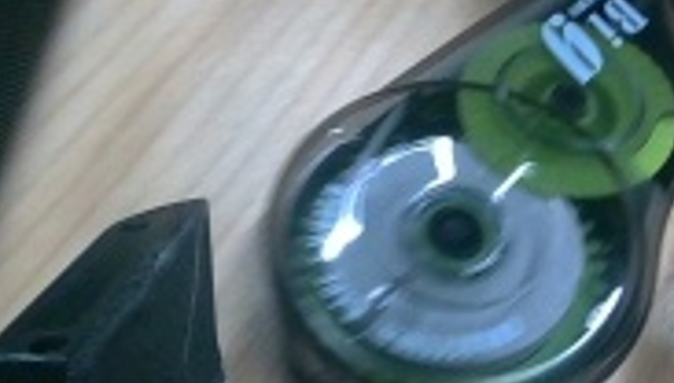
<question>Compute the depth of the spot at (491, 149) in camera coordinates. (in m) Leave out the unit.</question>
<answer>0.103</answer>
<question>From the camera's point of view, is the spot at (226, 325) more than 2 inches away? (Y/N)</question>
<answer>Y.</answer>
